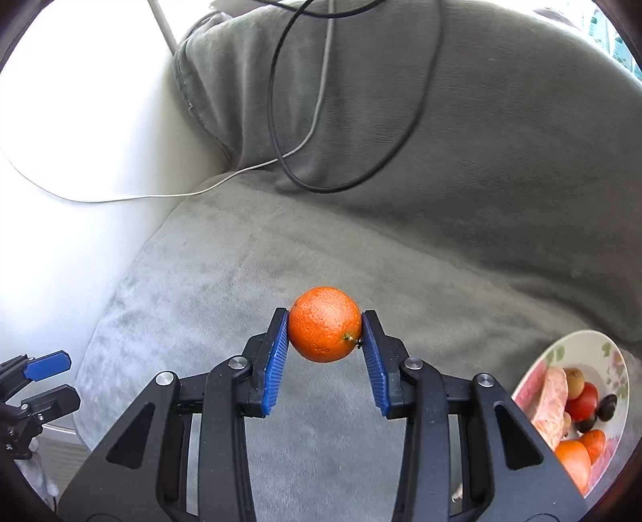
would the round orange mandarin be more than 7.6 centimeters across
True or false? False
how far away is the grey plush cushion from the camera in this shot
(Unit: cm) Around 23.6 centimeters
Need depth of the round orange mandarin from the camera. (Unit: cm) Around 10.2 centimeters
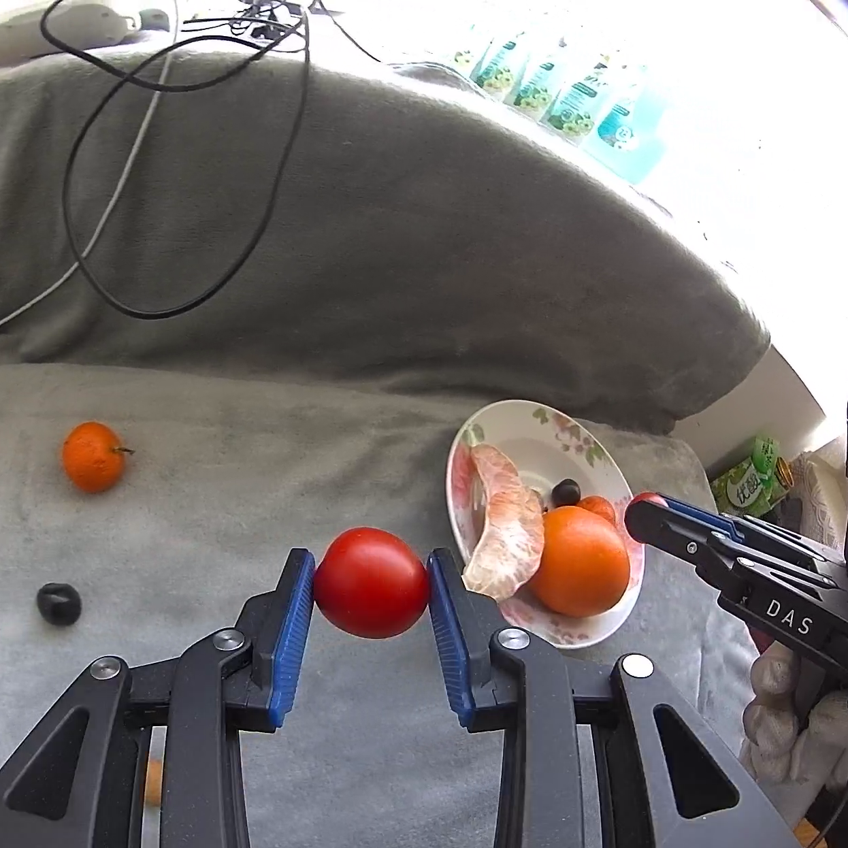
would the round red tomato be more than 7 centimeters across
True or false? False
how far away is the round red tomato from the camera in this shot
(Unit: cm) Around 10.0 centimeters
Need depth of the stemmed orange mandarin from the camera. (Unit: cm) Around 17.7 centimeters
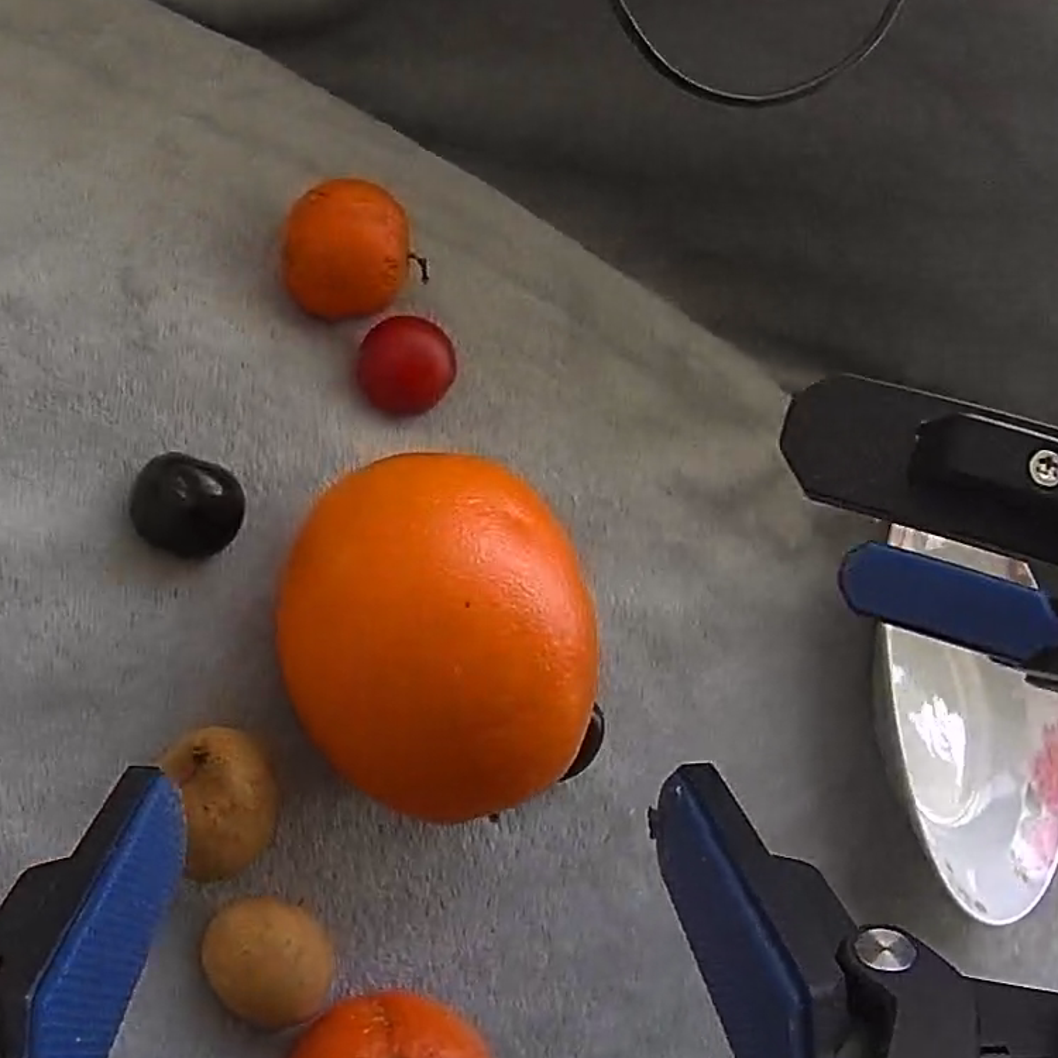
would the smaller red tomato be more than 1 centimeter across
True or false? True
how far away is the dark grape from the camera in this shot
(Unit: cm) Around 16.9 centimeters
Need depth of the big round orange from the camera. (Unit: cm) Around 14.9 centimeters
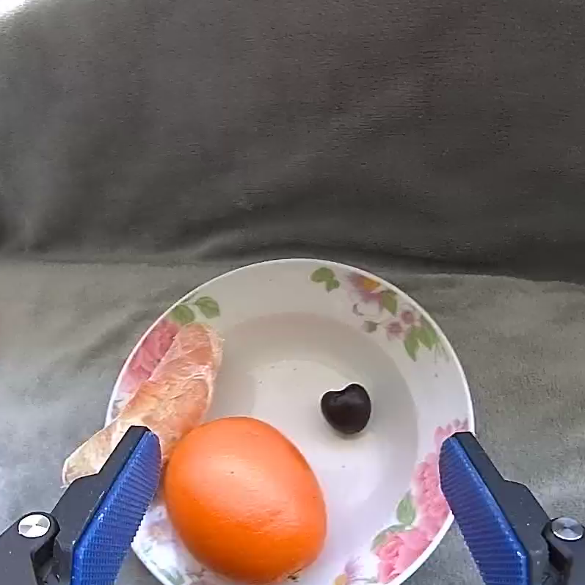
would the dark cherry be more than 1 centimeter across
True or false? True
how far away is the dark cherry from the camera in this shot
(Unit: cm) Around 20.8 centimeters
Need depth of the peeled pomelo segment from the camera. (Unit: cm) Around 20.2 centimeters
